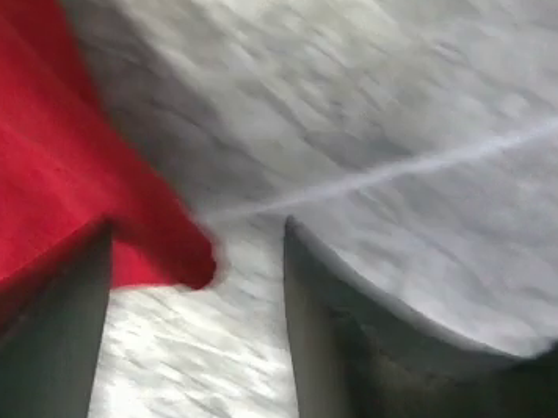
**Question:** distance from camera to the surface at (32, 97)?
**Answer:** Around 11.9 cm.

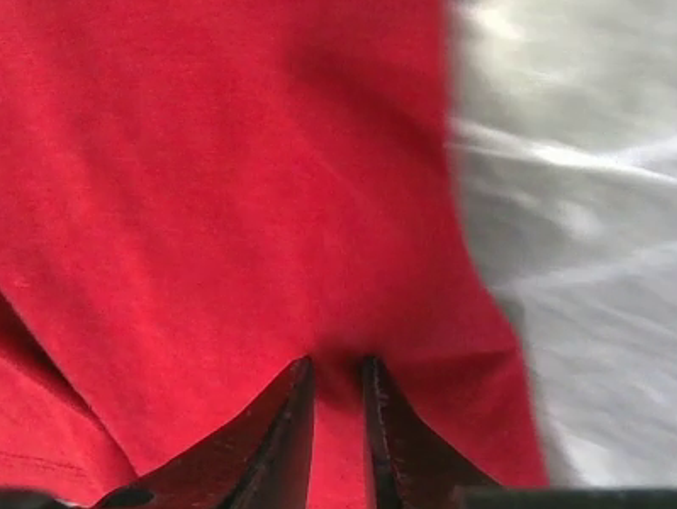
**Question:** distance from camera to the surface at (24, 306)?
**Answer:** Around 16.6 cm.

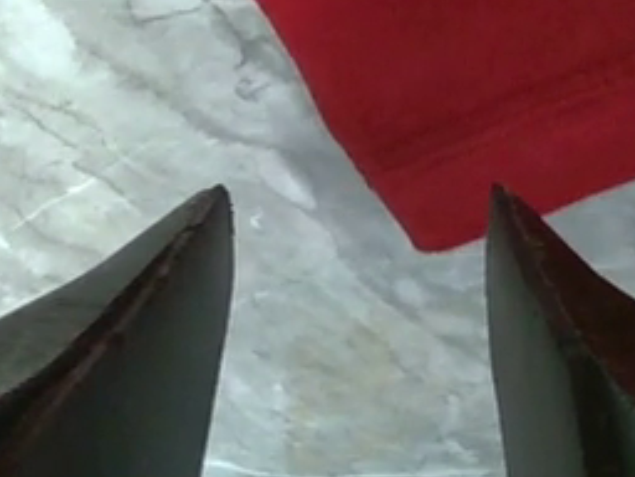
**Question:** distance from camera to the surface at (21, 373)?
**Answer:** Around 8.3 cm.

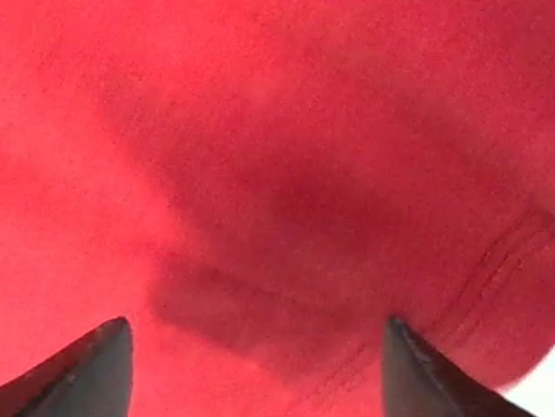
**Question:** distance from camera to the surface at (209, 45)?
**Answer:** Around 12.1 cm.

